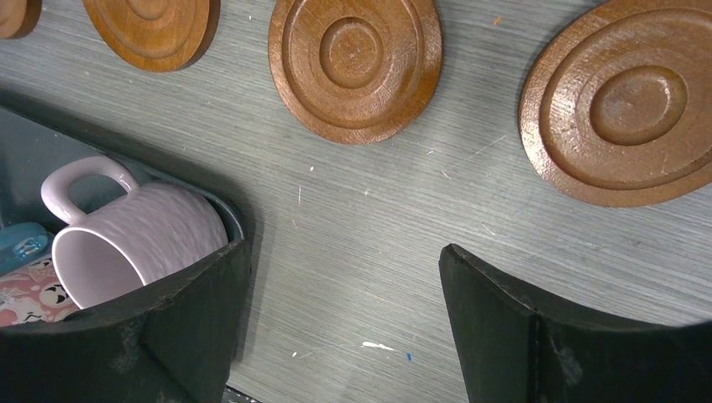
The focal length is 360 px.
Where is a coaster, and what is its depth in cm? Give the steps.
Pixel: (354, 48)
Edges: (272, 72), (439, 72)
Size in the image = 439 - 272 = 167 px
Real size ≈ 10.5 cm
Depth = focal length * real size / size in the image = 360 * 10.5 / 167 = 22.6 cm
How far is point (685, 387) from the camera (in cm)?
4.4
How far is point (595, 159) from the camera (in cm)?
20.0
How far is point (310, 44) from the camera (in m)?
0.22
